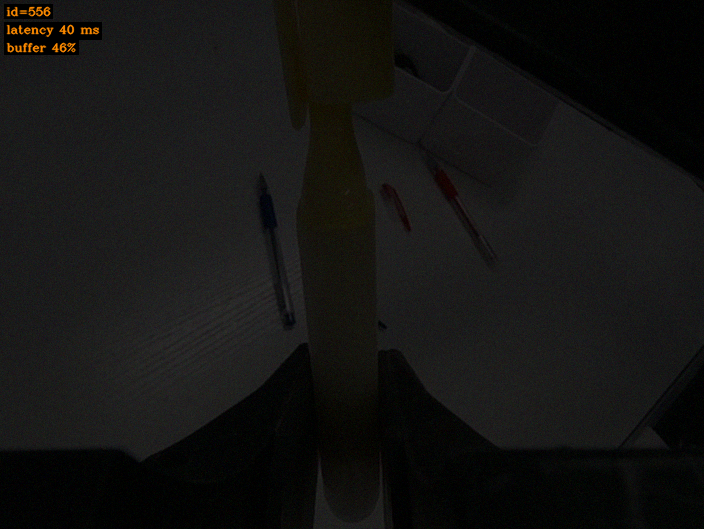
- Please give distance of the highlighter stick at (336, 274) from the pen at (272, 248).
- ~0.351 m
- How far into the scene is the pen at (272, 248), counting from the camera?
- ~0.442 m
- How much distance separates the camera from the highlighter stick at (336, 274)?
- ~0.096 m
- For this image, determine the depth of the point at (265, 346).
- ~0.402 m
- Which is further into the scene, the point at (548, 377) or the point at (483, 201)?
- The point at (483, 201)
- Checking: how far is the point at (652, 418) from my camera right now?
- ~0.483 m
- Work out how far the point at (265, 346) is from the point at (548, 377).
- ~0.246 m
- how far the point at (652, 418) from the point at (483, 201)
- ~0.255 m
